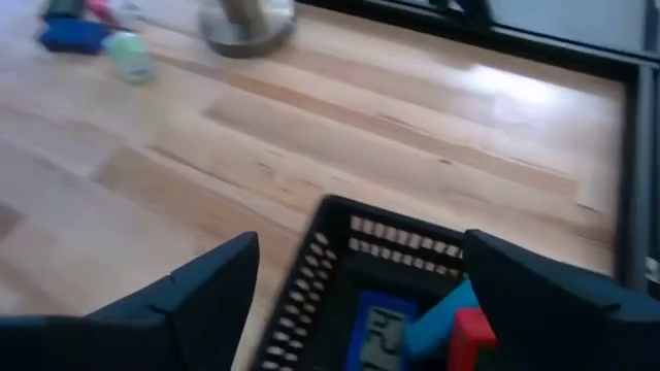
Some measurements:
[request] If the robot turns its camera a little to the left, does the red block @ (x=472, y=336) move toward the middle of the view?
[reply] no
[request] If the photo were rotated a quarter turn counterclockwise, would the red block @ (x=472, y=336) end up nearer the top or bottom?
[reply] top
